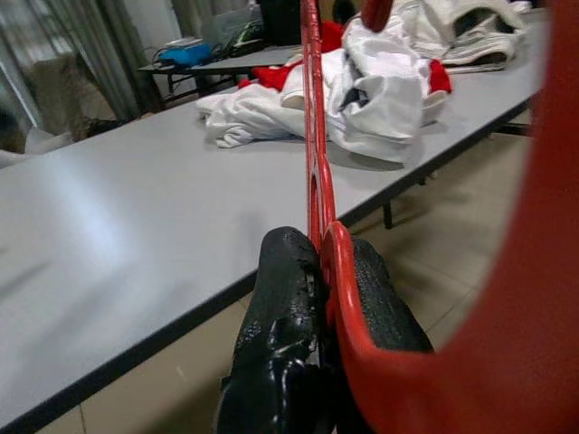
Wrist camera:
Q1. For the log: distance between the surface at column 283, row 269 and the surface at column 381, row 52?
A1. 46.8 cm

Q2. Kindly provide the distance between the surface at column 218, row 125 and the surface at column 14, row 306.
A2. 30.5 cm

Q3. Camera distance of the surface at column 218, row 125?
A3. 48.7 cm

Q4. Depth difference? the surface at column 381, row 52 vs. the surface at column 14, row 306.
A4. 19.4 cm

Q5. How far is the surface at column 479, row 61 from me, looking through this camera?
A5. 55.3 cm

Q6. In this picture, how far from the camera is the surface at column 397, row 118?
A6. 33.3 cm

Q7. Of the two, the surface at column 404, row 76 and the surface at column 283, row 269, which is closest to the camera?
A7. The surface at column 283, row 269

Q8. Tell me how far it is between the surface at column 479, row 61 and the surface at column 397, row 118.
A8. 32.5 cm

